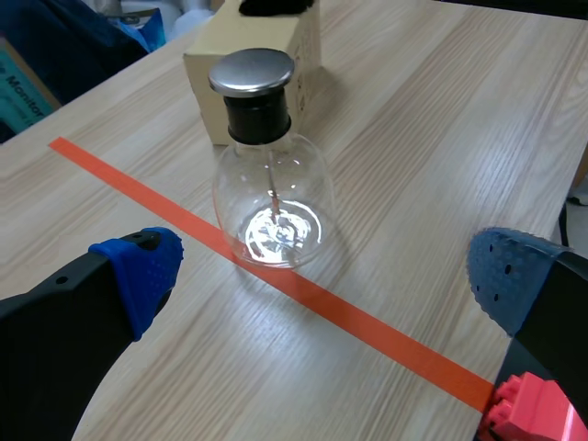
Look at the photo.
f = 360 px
**depth from camera for the electroscope flask at x=271, y=184
(in inches)**
9.5 in

**depth check: pixel x=528, y=136 beyond pixel x=222, y=83?**
yes

**How far away does pixel x=46, y=253 sit from the point where this was shot (inches)?**
13.1 in

**Find the distance between pixel x=556, y=29 and the camera. (in inches)**
18.1 in

**Range to pixel x=527, y=387 (inches)?**
8.0 in

